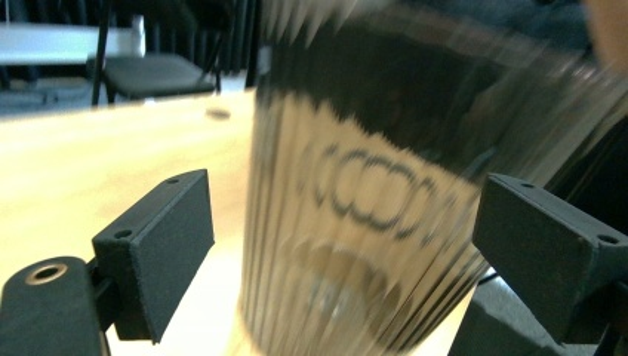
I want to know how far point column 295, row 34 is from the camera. 13.1 centimetres
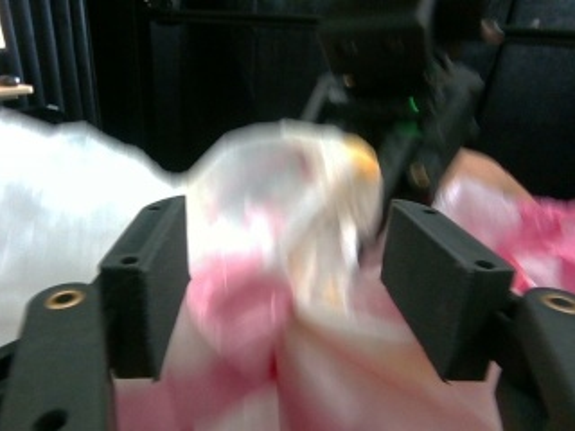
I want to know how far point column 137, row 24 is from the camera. 148.7 centimetres
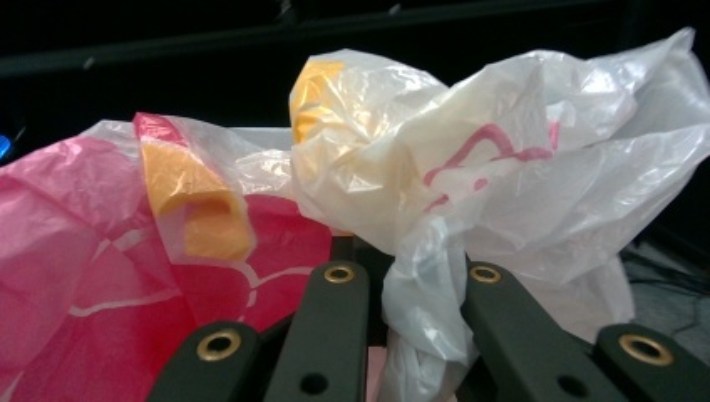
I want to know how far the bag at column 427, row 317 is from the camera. 7.5 centimetres
